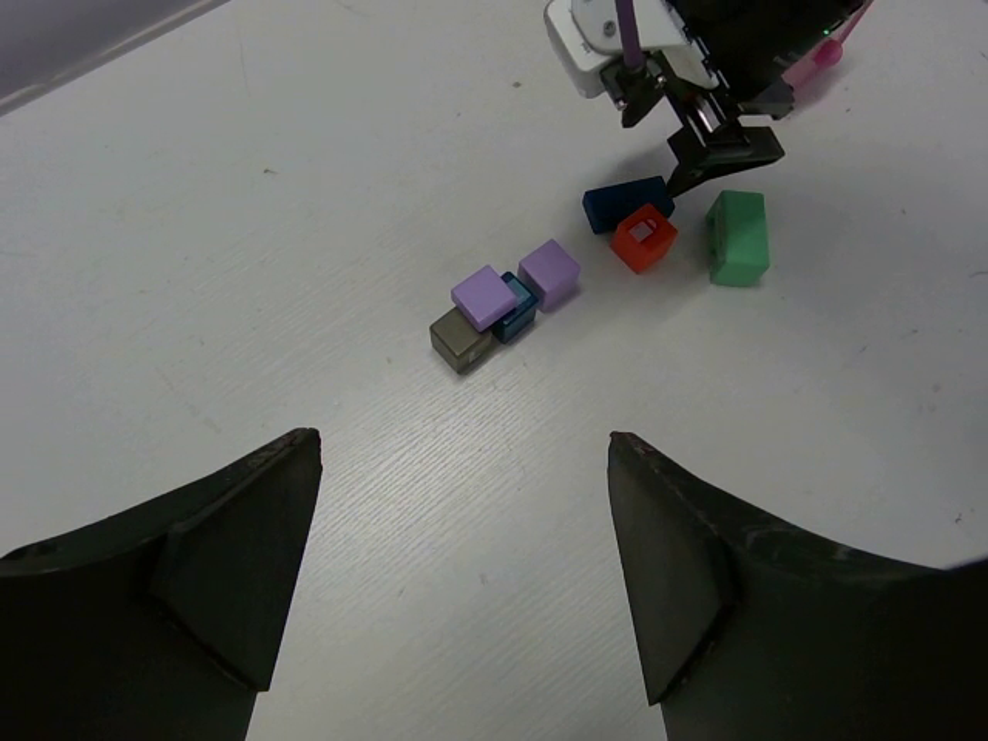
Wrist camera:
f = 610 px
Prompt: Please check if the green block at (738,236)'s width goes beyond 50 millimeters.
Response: Nope.

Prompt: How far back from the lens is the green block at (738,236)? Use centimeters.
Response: It's roughly 40.8 centimeters from the lens.

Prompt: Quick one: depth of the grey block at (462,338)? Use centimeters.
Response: 37.9 centimeters, roughly.

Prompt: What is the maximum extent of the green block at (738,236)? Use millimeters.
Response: Looks like 68 millimeters.

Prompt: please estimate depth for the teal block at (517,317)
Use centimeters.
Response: The teal block at (517,317) sits about 38.8 centimeters away.

